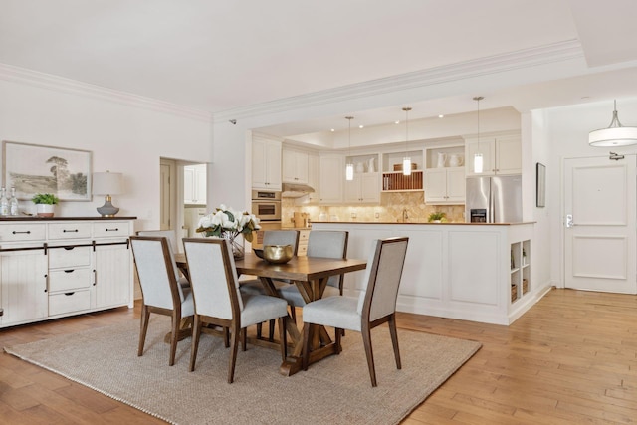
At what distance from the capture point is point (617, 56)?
3.74m

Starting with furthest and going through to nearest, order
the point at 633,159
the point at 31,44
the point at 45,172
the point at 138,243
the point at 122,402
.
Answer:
1. the point at 633,159
2. the point at 45,172
3. the point at 31,44
4. the point at 138,243
5. the point at 122,402

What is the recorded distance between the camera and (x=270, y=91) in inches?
219

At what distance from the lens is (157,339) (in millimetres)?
3795

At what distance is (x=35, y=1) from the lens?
10.6 ft

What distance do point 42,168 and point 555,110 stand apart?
6732 mm

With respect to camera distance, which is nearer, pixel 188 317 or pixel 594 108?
pixel 188 317

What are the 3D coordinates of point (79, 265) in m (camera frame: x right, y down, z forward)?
(-2.51, 0.55, 4.69)

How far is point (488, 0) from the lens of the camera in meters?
3.24

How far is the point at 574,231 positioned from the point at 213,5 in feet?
19.0

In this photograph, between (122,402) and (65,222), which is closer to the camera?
(122,402)

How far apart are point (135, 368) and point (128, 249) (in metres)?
2.31

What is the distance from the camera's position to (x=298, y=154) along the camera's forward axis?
25.5 ft

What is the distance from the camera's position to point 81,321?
4.55m

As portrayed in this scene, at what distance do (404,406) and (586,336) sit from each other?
7.87 feet

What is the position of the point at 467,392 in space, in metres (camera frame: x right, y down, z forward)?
(0.90, 1.09, 2.72)

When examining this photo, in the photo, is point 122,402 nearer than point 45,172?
Yes

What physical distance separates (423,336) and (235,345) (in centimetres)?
179

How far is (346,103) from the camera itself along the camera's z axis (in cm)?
548

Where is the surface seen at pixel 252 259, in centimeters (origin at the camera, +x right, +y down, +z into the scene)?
(-55, 39, 375)

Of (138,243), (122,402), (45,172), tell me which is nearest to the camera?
(122,402)

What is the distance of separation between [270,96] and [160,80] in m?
1.37

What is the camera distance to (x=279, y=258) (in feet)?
10.9
